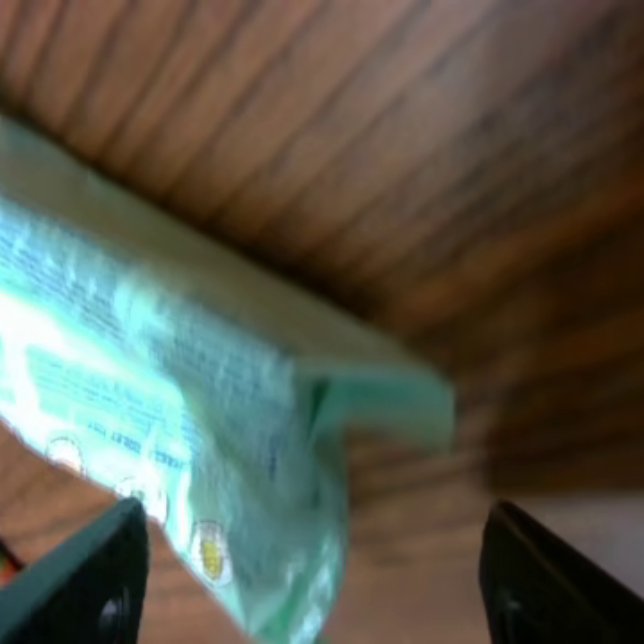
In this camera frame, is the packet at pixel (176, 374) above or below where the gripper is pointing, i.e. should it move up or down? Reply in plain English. Up, in its own frame.
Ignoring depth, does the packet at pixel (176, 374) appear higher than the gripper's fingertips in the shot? Yes.
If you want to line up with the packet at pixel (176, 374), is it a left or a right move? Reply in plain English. Confirmed: left.
